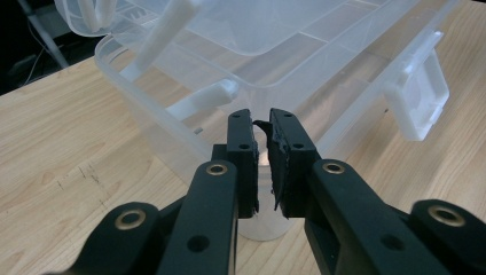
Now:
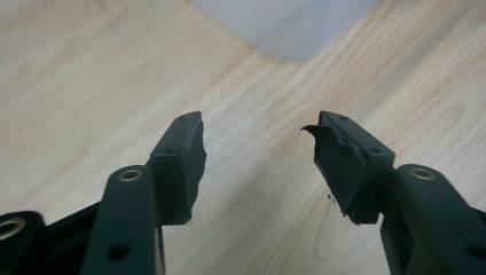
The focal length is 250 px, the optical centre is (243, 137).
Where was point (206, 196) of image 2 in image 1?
out of view
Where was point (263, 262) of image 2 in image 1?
out of view
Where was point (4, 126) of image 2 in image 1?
out of view
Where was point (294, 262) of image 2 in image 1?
out of view
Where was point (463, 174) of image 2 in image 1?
out of view
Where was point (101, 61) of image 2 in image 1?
hidden
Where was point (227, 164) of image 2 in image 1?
out of view
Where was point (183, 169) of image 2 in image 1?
on the gripper
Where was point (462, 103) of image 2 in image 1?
out of view
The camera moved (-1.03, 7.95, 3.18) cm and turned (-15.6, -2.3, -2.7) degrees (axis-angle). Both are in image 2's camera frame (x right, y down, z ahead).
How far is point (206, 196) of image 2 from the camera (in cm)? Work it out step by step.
Same point in image 1: out of view, so can't triangulate
Depth by eye ~ 13.4 cm
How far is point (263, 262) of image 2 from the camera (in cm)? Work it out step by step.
Same point in image 1: out of view, so can't triangulate
Depth by eye ~ 11.9 cm
